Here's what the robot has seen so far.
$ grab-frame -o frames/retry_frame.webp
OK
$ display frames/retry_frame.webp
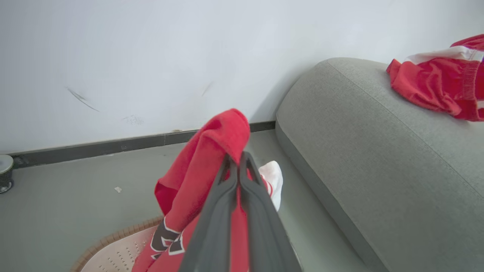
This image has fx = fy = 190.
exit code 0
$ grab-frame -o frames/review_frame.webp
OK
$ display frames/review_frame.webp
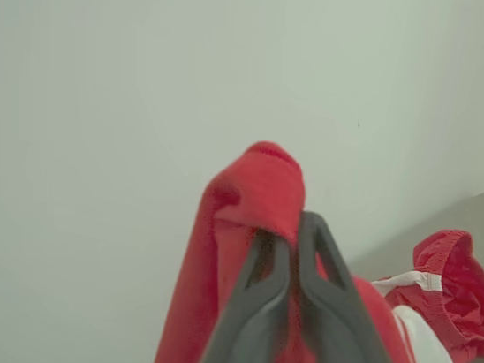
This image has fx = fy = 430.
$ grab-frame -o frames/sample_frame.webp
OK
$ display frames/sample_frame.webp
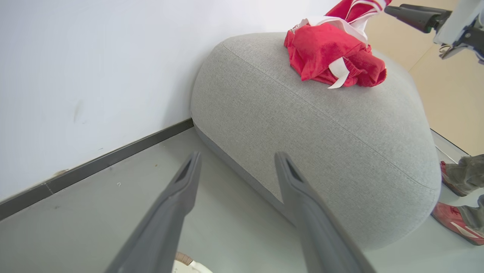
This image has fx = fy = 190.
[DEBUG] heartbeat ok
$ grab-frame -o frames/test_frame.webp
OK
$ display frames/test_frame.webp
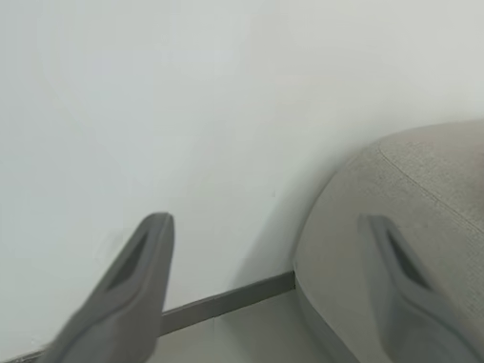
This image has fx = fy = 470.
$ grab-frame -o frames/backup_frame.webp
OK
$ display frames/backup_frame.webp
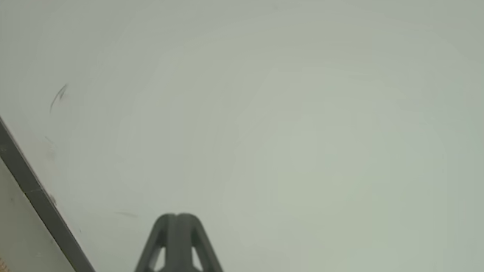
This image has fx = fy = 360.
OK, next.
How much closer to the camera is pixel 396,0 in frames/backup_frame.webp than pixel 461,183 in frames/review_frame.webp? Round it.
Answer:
72 centimeters
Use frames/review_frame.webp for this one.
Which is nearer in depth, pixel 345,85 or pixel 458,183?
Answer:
pixel 345,85
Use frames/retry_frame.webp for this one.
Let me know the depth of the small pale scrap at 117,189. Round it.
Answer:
41 centimeters
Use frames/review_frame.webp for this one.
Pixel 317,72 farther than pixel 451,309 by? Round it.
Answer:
14 centimeters
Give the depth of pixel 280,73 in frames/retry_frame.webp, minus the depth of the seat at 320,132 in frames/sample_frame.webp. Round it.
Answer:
21 centimeters
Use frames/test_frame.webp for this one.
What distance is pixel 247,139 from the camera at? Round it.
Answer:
51 centimeters
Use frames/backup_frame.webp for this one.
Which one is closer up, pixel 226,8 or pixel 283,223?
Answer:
pixel 226,8
